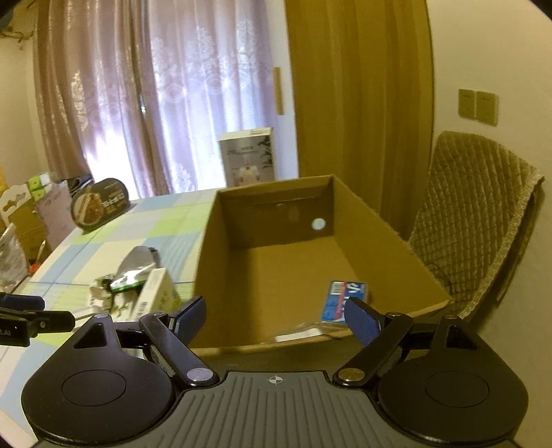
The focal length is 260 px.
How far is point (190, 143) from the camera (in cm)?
154.0
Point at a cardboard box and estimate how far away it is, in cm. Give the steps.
Location: (246, 151)
Edge pixels: (222, 160), (273, 154)
Span in the image = sqrt((273 - 222)**2 + (160 - 154)**2) = 51 px
True span ~ 13.3 cm
Depth = focal length * true span / span in the image = 260 * 13.3 / 51 = 67.8 cm
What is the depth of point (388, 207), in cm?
90.3
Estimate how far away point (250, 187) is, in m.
0.44
